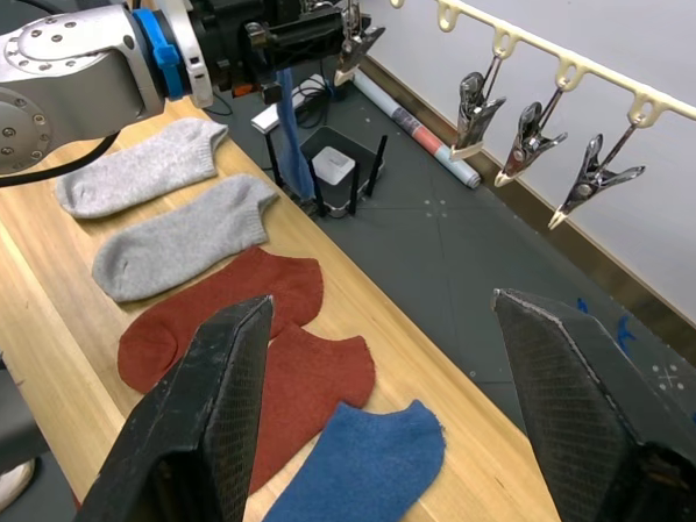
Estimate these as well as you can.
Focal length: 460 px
Relative to the camera, the spot at pixel (x=235, y=295) sits at a depth of 42.0 cm.
Relative to the camera, the spot at pixel (x=491, y=516) sits at a depth of 34.8 cm.
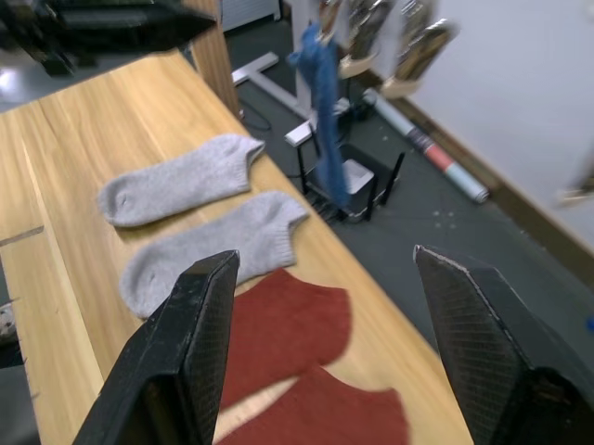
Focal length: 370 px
Relative to the camera, the spot at pixel (x=239, y=127) sits at a depth of 45.2 cm.
Relative to the camera, the spot at pixel (x=19, y=194) sits at a depth of 40.7 cm.
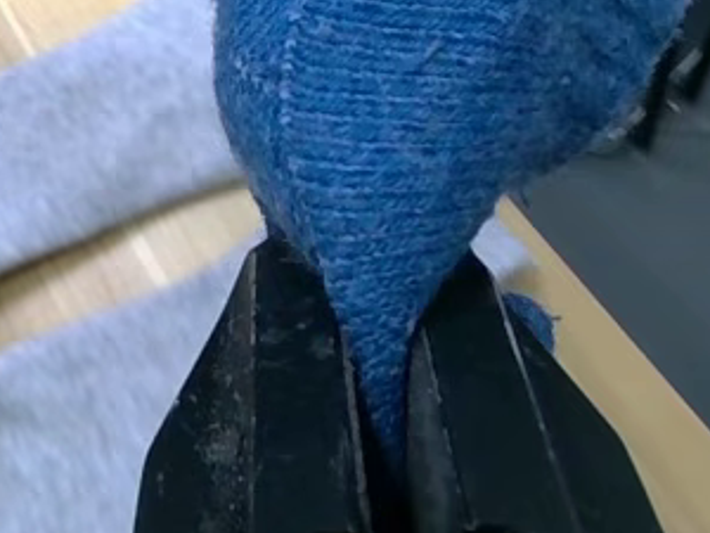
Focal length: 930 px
Relative to the camera, the spot at pixel (x=349, y=318) sits at a depth of 7.6 cm.
Relative to the camera, the spot at pixel (x=386, y=387) sits at a depth of 7.6 cm.
